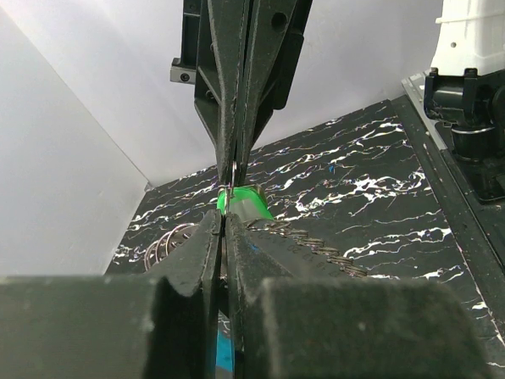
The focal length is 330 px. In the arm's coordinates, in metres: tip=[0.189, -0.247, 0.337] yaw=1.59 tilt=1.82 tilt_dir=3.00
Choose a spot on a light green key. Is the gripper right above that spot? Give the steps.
Light green key: pixel (244, 202)
Where the gripper would land: (223, 218)
Error right in the picture ~ 0.009 m
Error up in the picture ~ 0.008 m
Picture right, in the arm's axes = (cos(yaw), sin(yaw)) = (cos(1.59), sin(1.59)) = (-0.019, 1.000)
Picture up, in the arm's axes = (-sin(yaw), cos(yaw)) = (-1.000, -0.019)
Move = error right * picture right + error up * picture up = 0.009 * (-0.019, 1.000) + 0.008 * (-1.000, -0.019) = (-0.008, 0.009) m
New position = tip + move = (0.189, -0.247) + (-0.008, 0.009) = (0.181, -0.238) m
Distance to move = sqrt((-0.008)**2 + 0.009**2) = 0.012 m
Lined up (within 0.02 m)? 0.012 < 0.02, so yes
